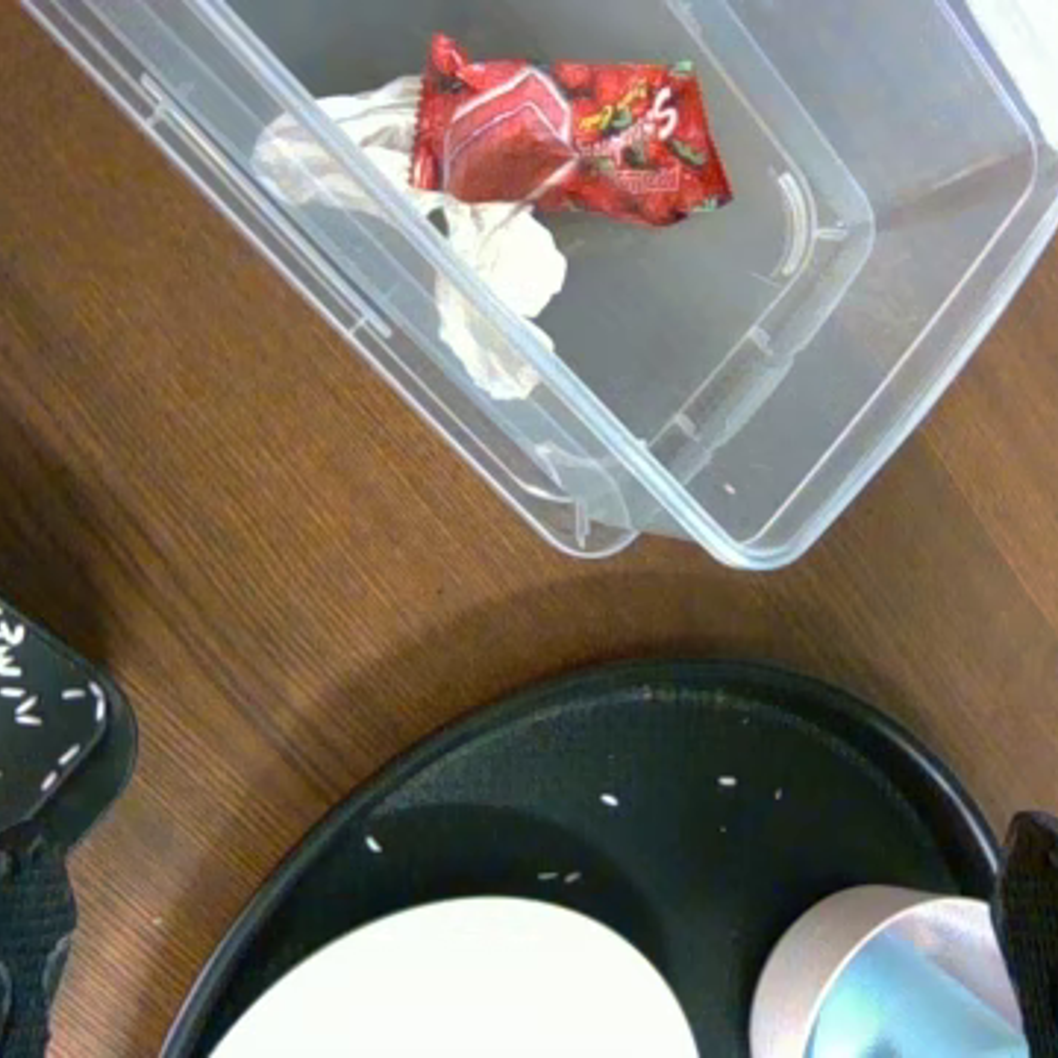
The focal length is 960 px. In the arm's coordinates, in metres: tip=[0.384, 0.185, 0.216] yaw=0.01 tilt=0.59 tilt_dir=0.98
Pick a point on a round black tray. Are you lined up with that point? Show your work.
Round black tray: pixel (783, 794)
Spot straight below the gripper: (286, 646)
Error right in the picture: about 0.189 m
Error up in the picture: about -0.063 m
Picture right, in the arm's axes = (cos(yaw), sin(yaw)) = (cos(0.01), sin(0.01)) = (1.000, 0.010)
Picture up, in the arm's axes = (-sin(yaw), cos(yaw)) = (-0.010, 1.000)
Move = error right * picture right + error up * picture up = 0.189 * (1.000, 0.010) + (-0.063) * (-0.010, 1.000) = (0.190, -0.061) m
New position = tip + move = (0.384, 0.185) + (0.190, -0.061) = (0.574, 0.124) m
Length of the move = sqrt(0.190^2 + (-0.061)^2) = 0.200 m
Lined up (within 0.02 m)? 0.200 >= 0.02, so no
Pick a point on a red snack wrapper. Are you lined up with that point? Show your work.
Red snack wrapper: pixel (568, 133)
Spot straight below the gripper: (286, 646)
Error right in the picture: about 0.081 m
Error up in the picture: about 0.166 m
Picture right, in the arm's axes = (cos(yaw), sin(yaw)) = (cos(0.01), sin(0.01)) = (1.000, 0.010)
Picture up, in the arm's axes = (-sin(yaw), cos(yaw)) = (-0.010, 1.000)
Move = error right * picture right + error up * picture up = 0.081 * (1.000, 0.010) + 0.166 * (-0.010, 1.000) = (0.079, 0.167) m
New position = tip + move = (0.384, 0.185) + (0.079, 0.167) = (0.463, 0.352) m
Length of the move = sqrt(0.079^2 + 0.167^2) = 0.185 m
Lined up (within 0.02 m)? 0.185 >= 0.02, so no
